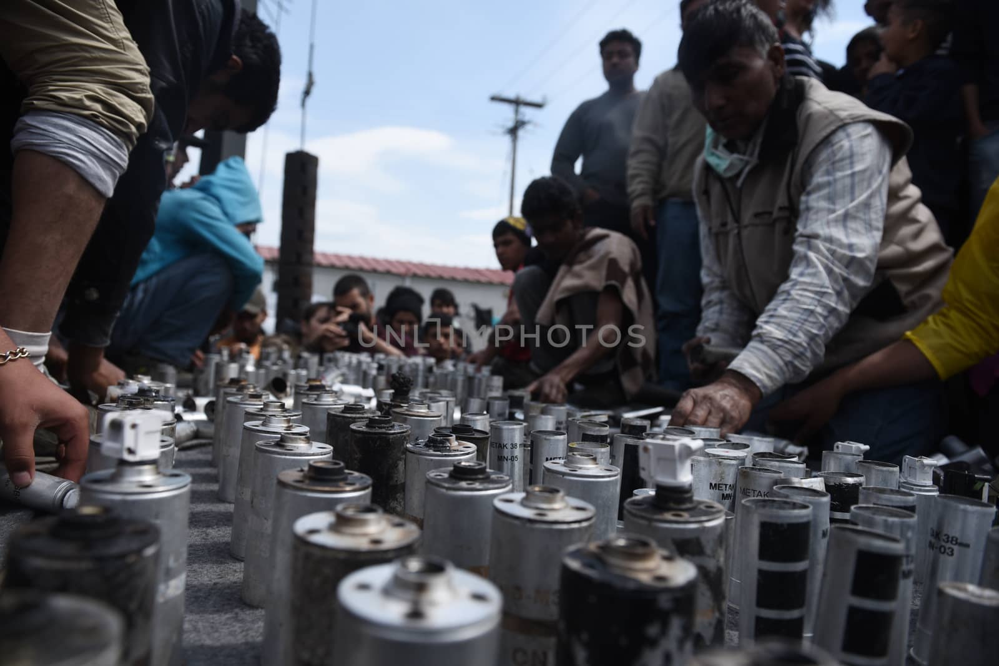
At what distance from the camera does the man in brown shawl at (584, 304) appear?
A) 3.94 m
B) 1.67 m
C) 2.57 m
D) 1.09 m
C) 2.57 m
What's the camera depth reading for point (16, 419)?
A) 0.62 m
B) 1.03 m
B) 1.03 m
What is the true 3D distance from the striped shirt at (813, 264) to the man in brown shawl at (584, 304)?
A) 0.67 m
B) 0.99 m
B) 0.99 m
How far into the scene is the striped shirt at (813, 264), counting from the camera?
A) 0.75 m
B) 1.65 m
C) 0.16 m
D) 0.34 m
B) 1.65 m
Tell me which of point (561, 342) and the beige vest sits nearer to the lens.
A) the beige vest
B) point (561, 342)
A) the beige vest
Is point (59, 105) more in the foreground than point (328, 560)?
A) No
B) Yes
A) No
